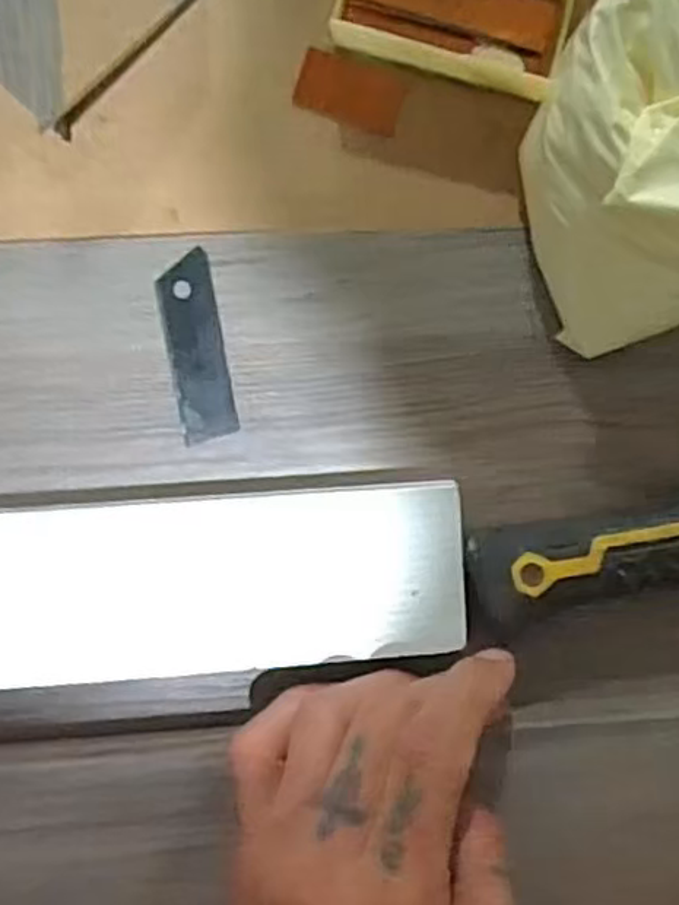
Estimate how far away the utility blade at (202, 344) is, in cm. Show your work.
Edges: (182, 256), (217, 438)
Physical span ~ 5.8 cm
Span in pixels = sqrt((217 - 182)**2 + (438 - 256)**2) = 185 px
Focal length ~ 880 px
Depth = focal length * physical span / span in pixels = 880 * 5.8 / 185 = 27.6 cm
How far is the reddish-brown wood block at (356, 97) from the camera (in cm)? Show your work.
Edges: (298, 75), (401, 107)
Physical span ~ 3.4 cm
Span in pixels = sqrt((401 - 298)**2 + (107 - 75)**2) = 108 px
Depth = focal length * physical span / span in pixels = 880 * 3.4 / 108 = 27.7 cm
